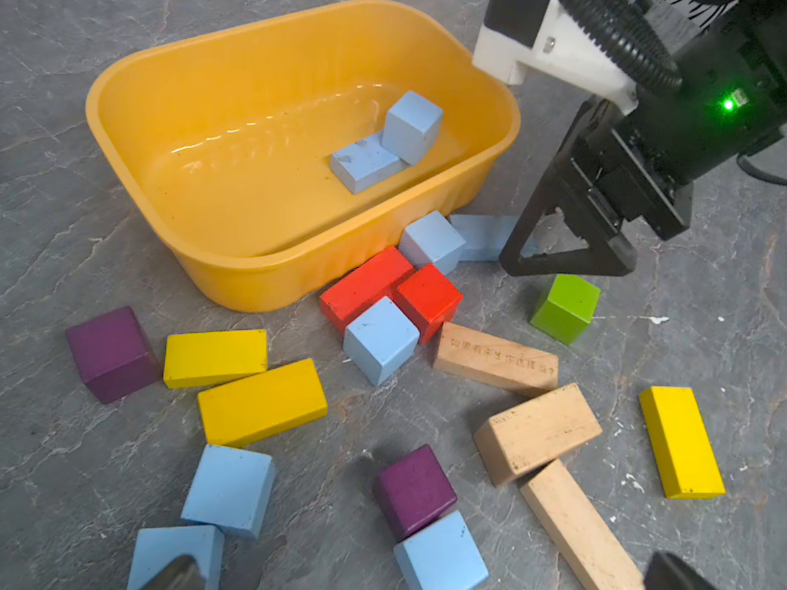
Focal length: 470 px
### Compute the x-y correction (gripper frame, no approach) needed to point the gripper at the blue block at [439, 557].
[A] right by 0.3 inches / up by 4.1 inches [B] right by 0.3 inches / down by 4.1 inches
B

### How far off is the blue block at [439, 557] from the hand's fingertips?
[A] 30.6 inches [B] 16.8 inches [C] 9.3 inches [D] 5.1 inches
D

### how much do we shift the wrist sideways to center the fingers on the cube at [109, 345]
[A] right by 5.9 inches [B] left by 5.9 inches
B

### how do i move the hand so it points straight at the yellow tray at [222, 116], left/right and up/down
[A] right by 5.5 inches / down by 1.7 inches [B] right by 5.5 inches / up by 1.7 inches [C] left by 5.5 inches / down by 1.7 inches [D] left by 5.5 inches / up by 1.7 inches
D

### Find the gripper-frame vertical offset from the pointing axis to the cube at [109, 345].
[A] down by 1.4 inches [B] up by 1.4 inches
A

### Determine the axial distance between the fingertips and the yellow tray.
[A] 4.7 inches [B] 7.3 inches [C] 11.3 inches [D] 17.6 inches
C

